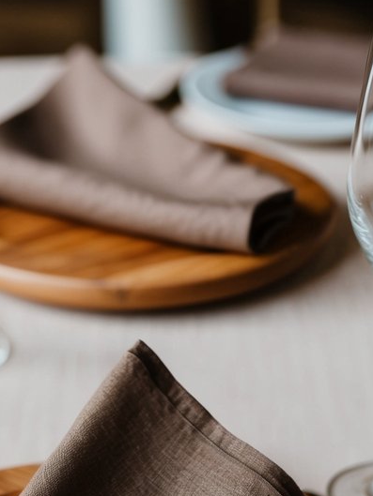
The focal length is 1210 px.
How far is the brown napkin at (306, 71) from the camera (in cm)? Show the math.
Edges: (228, 74), (361, 93)
True span ≈ 13.6 cm
Apparent span = √((361 − 228)² + (93 − 74)²) = 134 px
Depth = focal length × true span ÷ apparent span = 1210 × 13.6 ÷ 134 = 122.8 cm
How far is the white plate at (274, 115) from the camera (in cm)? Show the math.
Edges: (184, 73), (353, 131)
True span ≈ 17.7 cm
Apparent span = √((353 − 184)² + (131 − 73)²) = 179 px
Depth = focal length × true span ÷ apparent span = 1210 × 17.7 ÷ 179 = 119.6 cm
